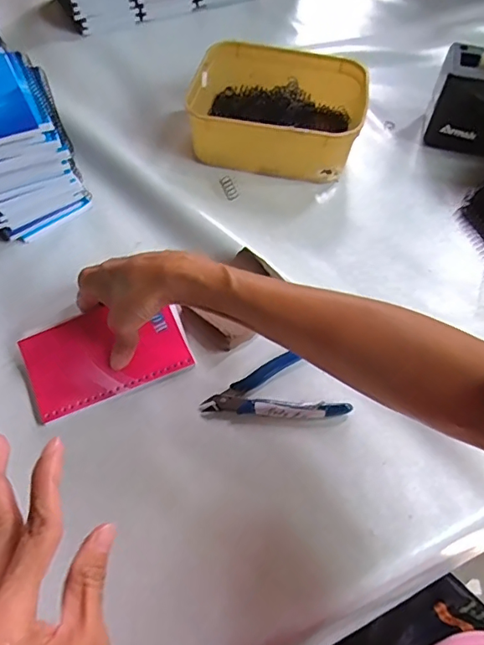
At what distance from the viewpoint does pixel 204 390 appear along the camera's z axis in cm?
42.5

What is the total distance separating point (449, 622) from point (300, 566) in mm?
208

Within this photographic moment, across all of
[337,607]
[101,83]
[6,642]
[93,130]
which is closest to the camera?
[6,642]

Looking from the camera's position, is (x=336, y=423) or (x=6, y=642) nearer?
(x=6, y=642)

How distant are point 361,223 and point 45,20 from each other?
0.63 m

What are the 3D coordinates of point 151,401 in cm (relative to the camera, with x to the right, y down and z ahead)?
(-7.5, 6.5, 41.7)

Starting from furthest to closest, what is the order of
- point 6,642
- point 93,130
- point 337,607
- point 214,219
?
point 93,130 → point 214,219 → point 337,607 → point 6,642

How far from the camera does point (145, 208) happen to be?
541 mm

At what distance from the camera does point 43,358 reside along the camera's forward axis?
0.42m

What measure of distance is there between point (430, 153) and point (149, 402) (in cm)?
47.1

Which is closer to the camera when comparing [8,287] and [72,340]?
[72,340]

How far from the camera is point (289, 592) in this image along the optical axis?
0.34 m

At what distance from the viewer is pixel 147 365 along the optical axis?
0.43 meters

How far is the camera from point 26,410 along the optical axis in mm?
413

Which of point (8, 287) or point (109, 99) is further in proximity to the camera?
point (109, 99)

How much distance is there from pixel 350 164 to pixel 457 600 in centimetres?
48.3

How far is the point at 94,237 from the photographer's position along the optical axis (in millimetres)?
525

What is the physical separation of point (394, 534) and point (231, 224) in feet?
1.08

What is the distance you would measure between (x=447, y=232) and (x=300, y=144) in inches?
7.37

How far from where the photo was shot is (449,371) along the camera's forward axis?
295 millimetres

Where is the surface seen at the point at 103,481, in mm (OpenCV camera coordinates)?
(-104, 119, 380)

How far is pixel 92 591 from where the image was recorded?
23.8 centimetres

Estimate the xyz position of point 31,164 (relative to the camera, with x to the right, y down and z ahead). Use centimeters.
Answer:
(-19.7, -14.8, 47.2)
